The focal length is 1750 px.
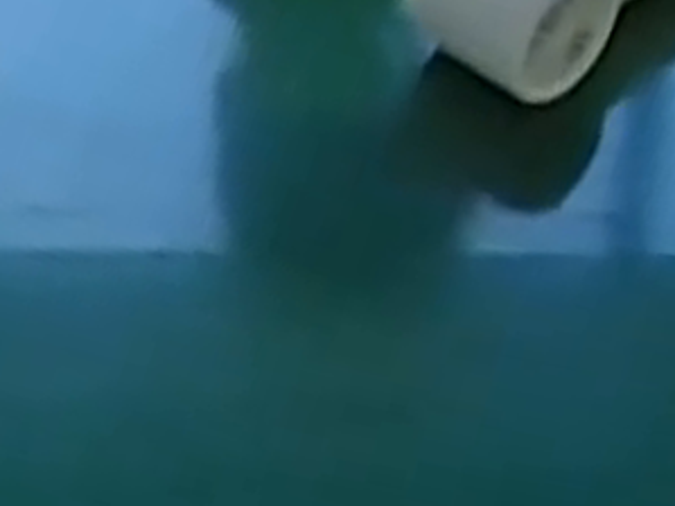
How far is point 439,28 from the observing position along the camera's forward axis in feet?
2.01

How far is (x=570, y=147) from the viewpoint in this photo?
66.0 centimetres

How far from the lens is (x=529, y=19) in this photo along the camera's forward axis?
0.59 meters

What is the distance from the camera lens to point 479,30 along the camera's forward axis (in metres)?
0.60

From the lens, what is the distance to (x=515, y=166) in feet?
2.17

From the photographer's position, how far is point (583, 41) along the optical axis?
61.7 centimetres

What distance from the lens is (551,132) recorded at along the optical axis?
0.65 metres
